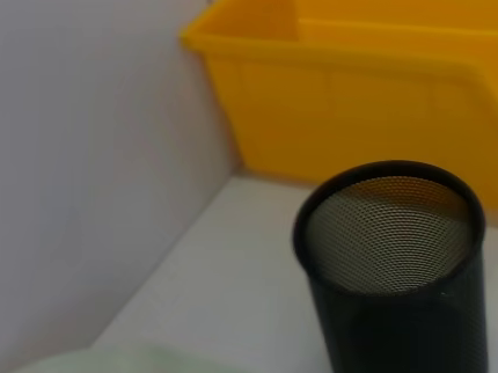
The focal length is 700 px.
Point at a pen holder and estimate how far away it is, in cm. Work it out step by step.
Pixel: (393, 316)
Edges: (313, 299), (483, 295)
Span in pixels = sqrt((483 - 313)^2 + (299 - 295)^2) = 170 px
Physical span: about 7.4 cm
Distance from the camera = focal length * physical span / span in pixels = 700 * 7.4 / 170 = 30.5 cm
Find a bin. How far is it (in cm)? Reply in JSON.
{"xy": [393, 63], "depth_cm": 37.7}
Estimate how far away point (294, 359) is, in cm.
38.2
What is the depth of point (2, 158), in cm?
33.7
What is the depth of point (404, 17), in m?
0.507
